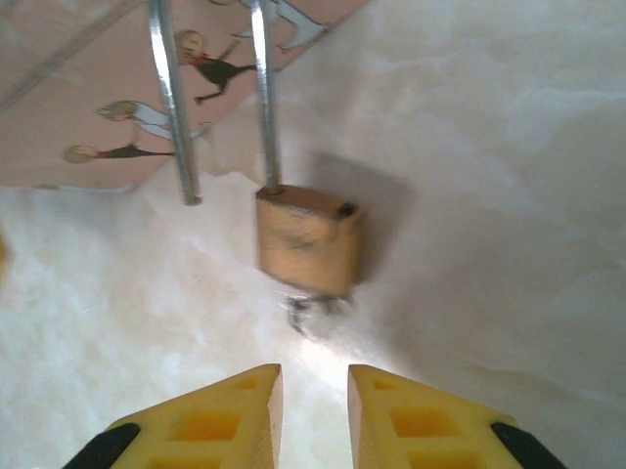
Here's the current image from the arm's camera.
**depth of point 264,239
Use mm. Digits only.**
103

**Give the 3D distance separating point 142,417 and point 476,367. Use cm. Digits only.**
7.6

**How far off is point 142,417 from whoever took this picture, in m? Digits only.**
0.066

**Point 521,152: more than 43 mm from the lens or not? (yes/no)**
Yes.

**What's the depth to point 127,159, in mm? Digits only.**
143

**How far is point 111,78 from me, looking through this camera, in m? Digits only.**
0.101

